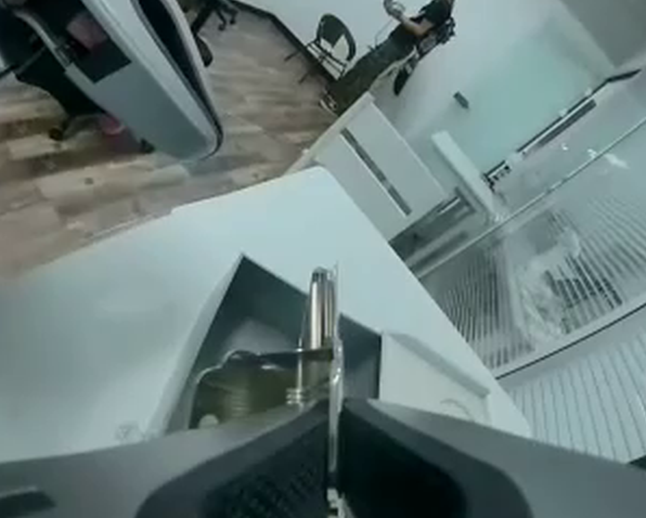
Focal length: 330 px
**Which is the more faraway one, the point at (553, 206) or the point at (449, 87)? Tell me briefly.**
The point at (449, 87), I'd say.

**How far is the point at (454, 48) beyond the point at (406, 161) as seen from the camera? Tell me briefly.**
The point at (454, 48) is farther by 2046 millimetres.

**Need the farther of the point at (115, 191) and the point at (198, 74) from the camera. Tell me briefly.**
It's the point at (115, 191).

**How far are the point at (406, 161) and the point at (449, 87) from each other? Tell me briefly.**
About 2946 millimetres.

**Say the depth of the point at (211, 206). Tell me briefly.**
I'd say 302 millimetres.

